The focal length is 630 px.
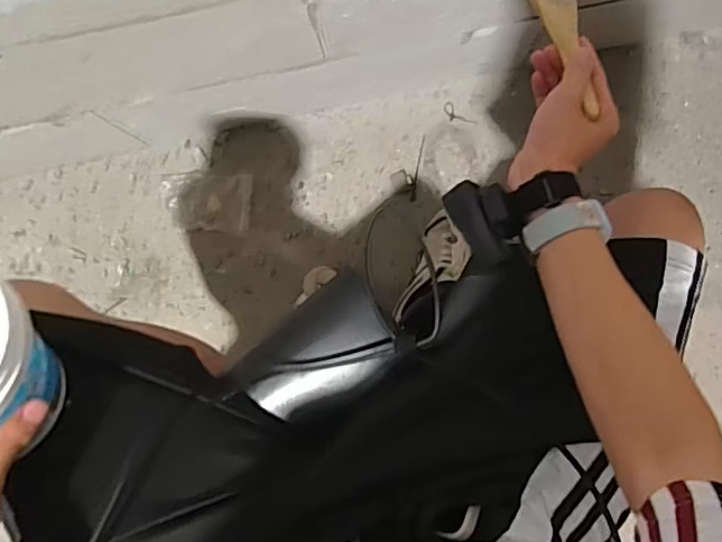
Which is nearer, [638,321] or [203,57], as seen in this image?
[638,321]

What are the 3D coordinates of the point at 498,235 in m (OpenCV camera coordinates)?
(0.104, -0.027, 0.462)

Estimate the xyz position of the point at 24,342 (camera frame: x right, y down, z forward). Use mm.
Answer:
(-194, 42, 407)

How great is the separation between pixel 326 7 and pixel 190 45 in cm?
15.5

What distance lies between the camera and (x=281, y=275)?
984 millimetres

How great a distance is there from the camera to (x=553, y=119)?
0.464 meters

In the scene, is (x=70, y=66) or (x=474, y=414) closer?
(x=474, y=414)

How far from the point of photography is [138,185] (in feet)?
3.226

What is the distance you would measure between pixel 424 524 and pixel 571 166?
11.16 inches

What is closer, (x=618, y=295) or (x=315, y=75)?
(x=618, y=295)

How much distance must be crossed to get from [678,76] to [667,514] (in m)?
0.914

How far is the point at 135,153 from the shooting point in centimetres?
97.9

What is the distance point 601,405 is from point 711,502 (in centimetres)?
9.9

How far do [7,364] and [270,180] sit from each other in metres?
0.619

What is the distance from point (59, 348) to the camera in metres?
0.518

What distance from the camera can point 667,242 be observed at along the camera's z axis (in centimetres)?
49.7

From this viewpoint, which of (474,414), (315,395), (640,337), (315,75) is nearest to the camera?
(640,337)

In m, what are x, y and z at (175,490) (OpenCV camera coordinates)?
(-0.132, 0.161, 0.490)

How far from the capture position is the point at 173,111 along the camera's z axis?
0.960m

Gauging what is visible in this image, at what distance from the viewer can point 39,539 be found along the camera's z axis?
476mm

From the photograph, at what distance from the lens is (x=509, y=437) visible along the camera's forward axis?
458mm

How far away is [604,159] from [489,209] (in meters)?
0.648

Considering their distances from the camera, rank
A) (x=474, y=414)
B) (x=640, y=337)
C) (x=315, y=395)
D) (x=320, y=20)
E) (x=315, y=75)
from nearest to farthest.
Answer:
(x=640, y=337), (x=474, y=414), (x=315, y=395), (x=320, y=20), (x=315, y=75)
